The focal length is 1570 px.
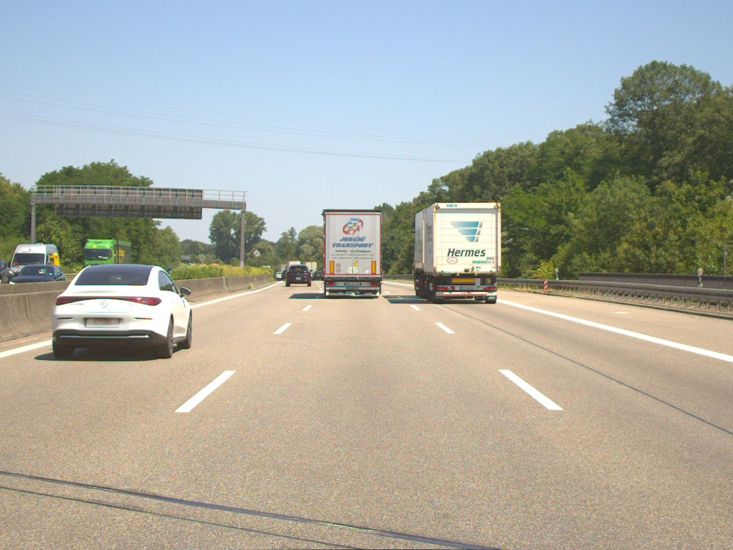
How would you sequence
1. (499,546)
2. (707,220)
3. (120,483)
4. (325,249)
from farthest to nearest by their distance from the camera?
(707,220) → (325,249) → (120,483) → (499,546)

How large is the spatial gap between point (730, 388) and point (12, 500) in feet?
39.4

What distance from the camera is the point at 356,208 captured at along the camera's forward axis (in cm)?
6729

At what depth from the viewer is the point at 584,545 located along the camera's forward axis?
8.84 meters

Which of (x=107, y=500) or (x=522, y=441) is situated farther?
(x=522, y=441)

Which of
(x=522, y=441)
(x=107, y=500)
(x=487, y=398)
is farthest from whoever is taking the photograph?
(x=487, y=398)

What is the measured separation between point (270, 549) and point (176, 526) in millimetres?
1111

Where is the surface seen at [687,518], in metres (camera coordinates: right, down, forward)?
(2.00, 1.50, 9.77)

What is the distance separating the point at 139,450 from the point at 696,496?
4994 mm

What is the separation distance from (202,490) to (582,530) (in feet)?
9.71

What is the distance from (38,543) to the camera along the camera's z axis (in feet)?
29.5

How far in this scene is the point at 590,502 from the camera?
10456 millimetres

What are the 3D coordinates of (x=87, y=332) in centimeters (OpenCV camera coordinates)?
(-386, 80, 2171)

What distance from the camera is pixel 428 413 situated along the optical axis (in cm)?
1680

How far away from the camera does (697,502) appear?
10450 millimetres

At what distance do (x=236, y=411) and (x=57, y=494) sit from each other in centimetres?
605

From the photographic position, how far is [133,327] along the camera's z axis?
21.7 metres

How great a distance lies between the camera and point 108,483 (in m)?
11.4

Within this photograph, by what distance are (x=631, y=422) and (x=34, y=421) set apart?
598 cm

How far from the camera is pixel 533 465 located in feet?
40.6

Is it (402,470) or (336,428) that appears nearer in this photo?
(402,470)

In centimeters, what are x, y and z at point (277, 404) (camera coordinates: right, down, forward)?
(-101, 146, 1778)

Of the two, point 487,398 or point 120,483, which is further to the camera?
point 487,398
